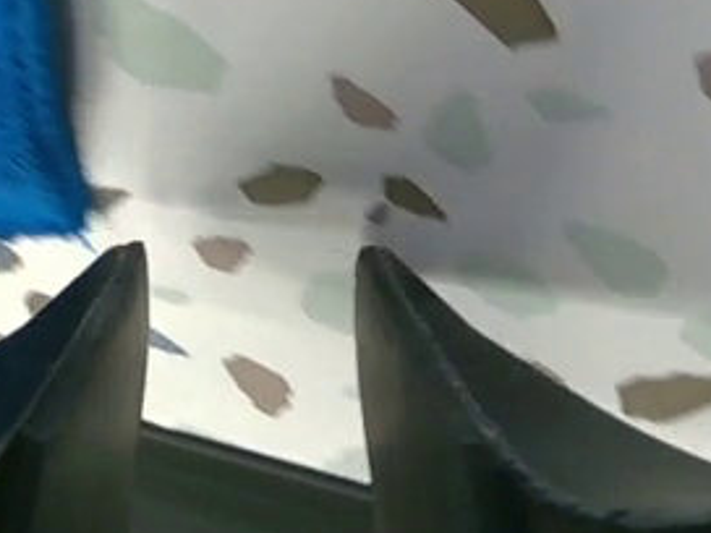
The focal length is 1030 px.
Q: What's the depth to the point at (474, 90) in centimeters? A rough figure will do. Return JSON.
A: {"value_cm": 12}
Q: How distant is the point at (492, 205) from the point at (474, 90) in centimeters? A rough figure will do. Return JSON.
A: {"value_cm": 2}
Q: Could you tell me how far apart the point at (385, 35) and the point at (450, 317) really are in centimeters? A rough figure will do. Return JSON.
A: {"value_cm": 3}
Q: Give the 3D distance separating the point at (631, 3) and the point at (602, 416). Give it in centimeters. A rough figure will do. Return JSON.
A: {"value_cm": 4}
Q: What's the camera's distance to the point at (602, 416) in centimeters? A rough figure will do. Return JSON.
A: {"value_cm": 9}
